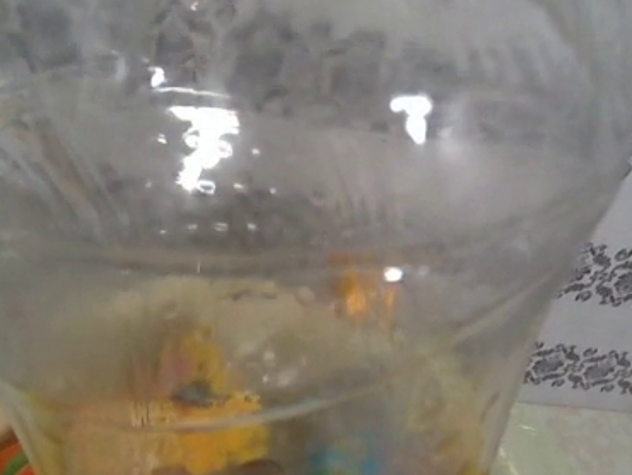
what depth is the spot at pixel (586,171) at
Depth: 473 mm.
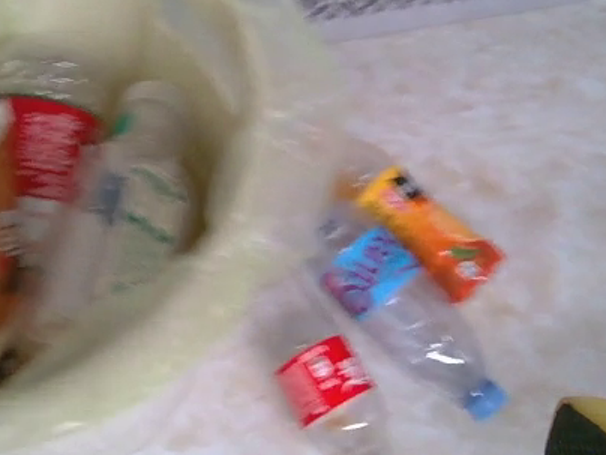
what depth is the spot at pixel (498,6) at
Depth: 720 mm.
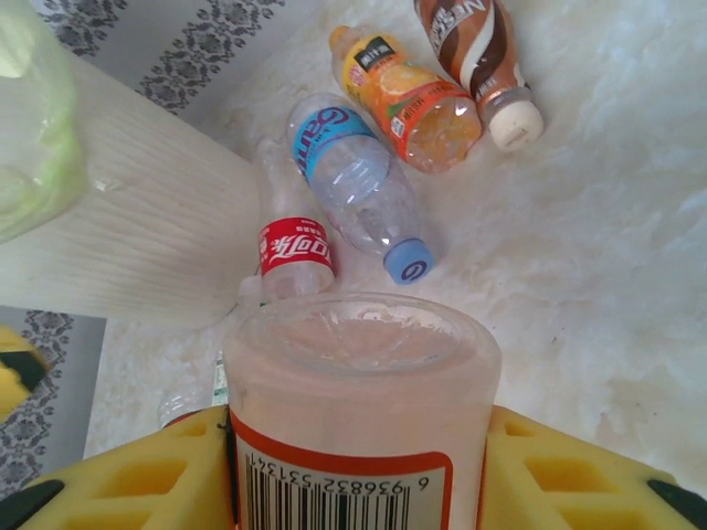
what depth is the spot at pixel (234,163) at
Depth: 479 mm.
